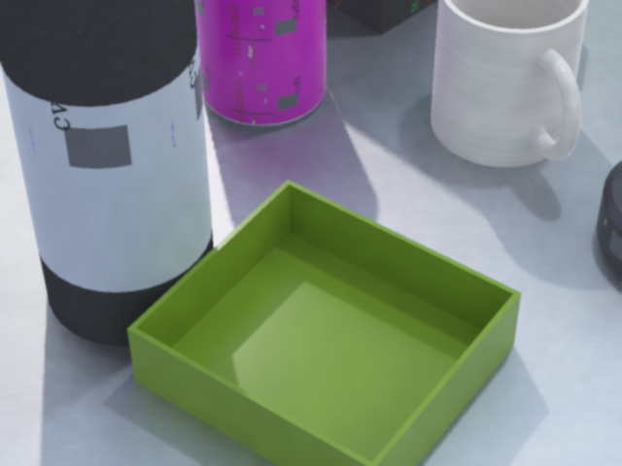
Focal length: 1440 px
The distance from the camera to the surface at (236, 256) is 73.3 cm.
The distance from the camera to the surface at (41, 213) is 67.4 cm.
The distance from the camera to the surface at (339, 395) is 69.3 cm.
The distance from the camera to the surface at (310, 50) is 81.1 cm.
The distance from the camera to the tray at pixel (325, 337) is 71.9 cm.
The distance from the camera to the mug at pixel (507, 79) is 76.8 cm.
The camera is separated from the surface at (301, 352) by 71.2 cm.
